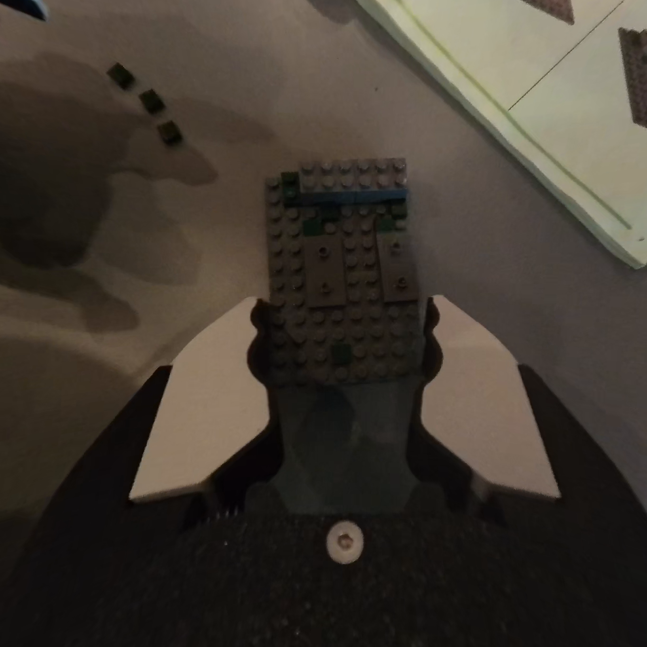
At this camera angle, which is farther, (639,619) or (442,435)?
(442,435)

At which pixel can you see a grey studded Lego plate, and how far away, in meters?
[335, 267], 0.144 meters

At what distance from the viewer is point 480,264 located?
14.9 cm

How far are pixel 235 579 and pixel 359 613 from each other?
18 mm

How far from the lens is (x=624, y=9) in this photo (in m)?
0.153

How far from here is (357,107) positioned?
156 mm

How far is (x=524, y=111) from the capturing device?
0.150m

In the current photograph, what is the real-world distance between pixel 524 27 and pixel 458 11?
0.035 m

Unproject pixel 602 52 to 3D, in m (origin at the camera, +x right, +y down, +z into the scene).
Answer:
(0.144, -0.140, 0.152)

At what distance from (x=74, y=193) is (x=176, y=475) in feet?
0.503

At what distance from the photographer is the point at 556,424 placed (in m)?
0.069

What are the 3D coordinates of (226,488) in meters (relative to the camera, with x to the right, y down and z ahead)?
(-0.019, 0.033, 0.066)

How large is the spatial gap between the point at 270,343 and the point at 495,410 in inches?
3.82

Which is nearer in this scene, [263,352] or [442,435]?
[442,435]

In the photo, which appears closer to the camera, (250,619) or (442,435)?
(250,619)

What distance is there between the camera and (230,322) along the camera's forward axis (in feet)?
0.360

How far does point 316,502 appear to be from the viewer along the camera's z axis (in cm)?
14.2

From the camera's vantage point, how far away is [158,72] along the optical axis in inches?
6.26
